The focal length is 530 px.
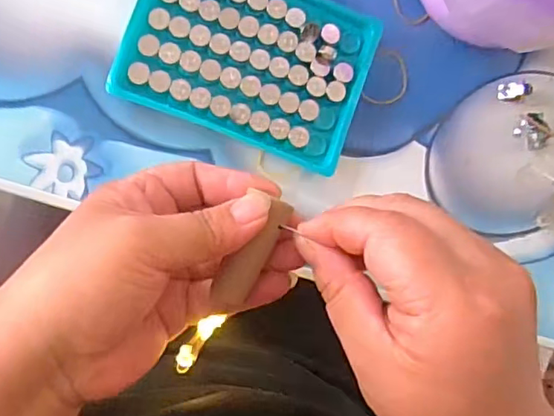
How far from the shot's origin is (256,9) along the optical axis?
0.293 m

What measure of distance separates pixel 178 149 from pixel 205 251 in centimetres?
9.5

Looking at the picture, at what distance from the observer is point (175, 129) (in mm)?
282

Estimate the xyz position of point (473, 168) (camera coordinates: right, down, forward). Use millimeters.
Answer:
(117, -24, 341)

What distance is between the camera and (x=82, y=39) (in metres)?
0.272

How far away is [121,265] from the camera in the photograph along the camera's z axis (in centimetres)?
18.7

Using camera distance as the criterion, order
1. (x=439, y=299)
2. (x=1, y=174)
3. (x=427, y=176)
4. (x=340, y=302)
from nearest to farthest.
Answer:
(x=439, y=299)
(x=340, y=302)
(x=1, y=174)
(x=427, y=176)

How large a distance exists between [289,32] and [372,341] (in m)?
0.174

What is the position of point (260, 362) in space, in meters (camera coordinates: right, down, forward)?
(-0.009, 0.078, 0.271)

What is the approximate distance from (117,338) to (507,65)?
0.280 meters

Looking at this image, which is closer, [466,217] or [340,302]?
[340,302]

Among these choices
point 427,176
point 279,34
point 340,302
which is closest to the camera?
point 340,302

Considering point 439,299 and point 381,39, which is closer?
point 439,299

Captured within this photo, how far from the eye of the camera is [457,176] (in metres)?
0.338

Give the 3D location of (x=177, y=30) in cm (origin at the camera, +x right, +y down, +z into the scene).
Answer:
(-5.3, -9.4, 27.9)

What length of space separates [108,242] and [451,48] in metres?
0.240

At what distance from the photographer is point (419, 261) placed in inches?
7.37

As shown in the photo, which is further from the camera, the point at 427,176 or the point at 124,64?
the point at 427,176

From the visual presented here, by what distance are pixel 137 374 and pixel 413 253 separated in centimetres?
12.4

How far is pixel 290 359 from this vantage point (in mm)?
274

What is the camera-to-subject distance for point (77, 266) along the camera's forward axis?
0.184 metres

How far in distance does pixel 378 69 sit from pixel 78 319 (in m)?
0.225

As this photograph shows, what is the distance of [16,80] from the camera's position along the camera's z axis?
0.260 metres
